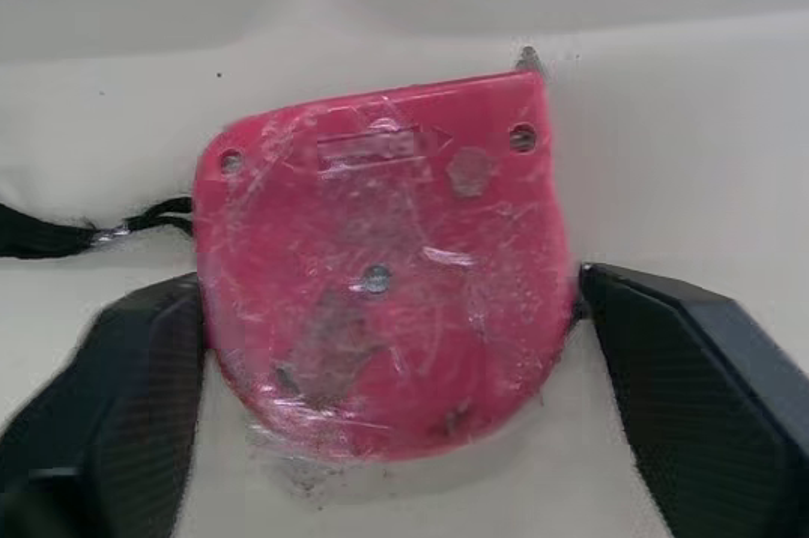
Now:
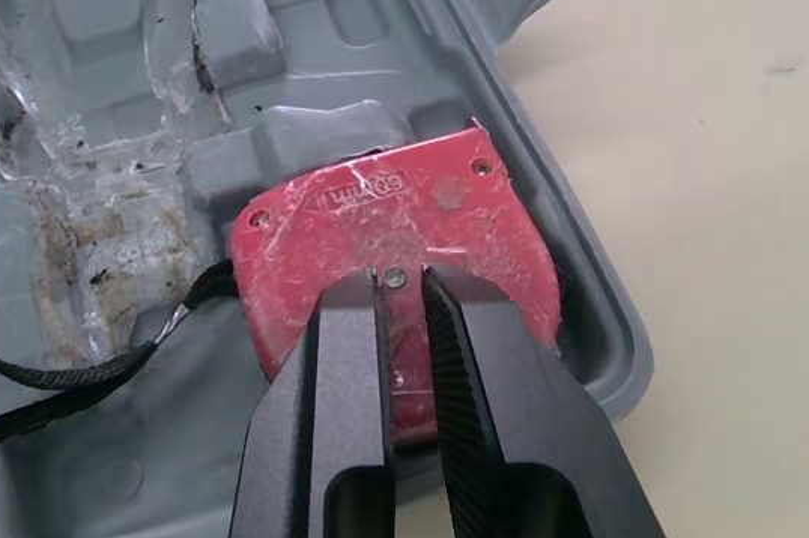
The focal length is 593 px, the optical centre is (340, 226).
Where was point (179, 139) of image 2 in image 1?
out of view
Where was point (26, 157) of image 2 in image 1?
out of view
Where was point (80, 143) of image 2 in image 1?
out of view
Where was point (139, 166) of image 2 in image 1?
out of view
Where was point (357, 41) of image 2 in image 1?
out of view
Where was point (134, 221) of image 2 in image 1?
out of view
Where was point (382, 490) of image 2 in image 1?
on the gripper
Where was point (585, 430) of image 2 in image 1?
on the gripper
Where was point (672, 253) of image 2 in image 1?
out of view
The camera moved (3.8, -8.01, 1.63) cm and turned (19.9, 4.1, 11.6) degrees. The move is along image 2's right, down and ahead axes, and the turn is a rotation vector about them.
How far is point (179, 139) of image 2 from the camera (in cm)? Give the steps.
Same point in image 1: out of view, so can't triangulate
Estimated depth ~ 15.4 cm
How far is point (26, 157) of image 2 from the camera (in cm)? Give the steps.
Same point in image 1: out of view, so can't triangulate
Estimated depth ~ 15.0 cm
